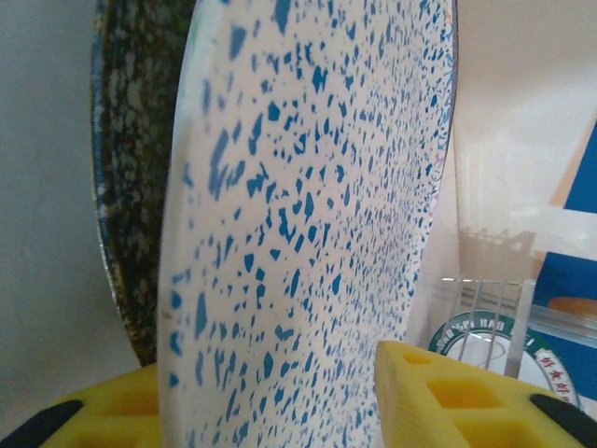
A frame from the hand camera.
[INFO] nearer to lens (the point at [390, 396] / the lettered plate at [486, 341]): The point at [390, 396]
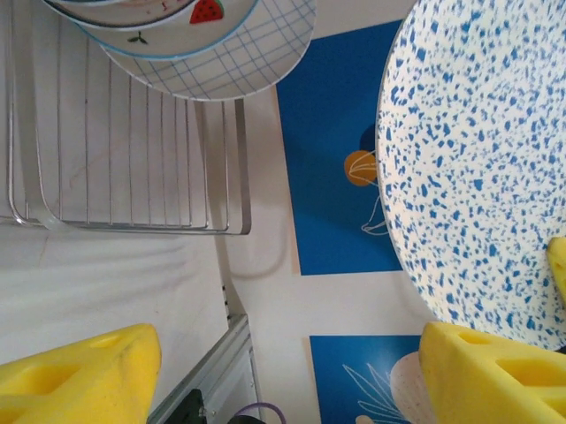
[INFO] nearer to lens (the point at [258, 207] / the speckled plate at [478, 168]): The speckled plate at [478, 168]
